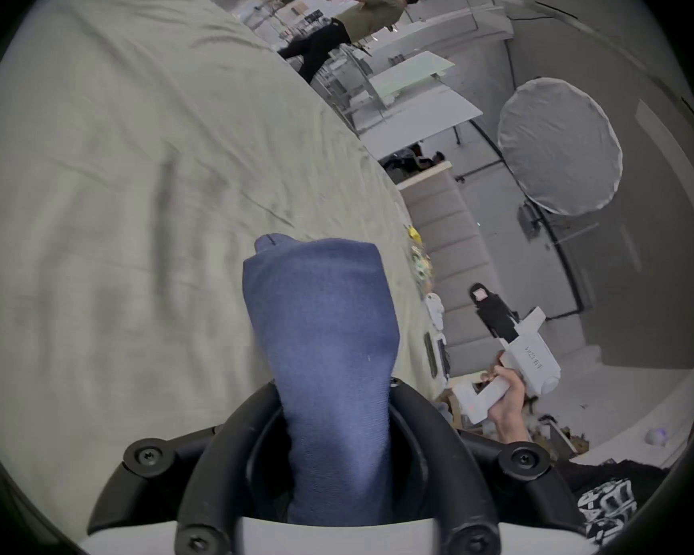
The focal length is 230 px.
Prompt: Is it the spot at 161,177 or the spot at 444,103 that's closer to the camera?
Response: The spot at 161,177

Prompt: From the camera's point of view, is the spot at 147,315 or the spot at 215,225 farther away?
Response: The spot at 215,225

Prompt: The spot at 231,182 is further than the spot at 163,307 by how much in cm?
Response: 10.2 centimetres

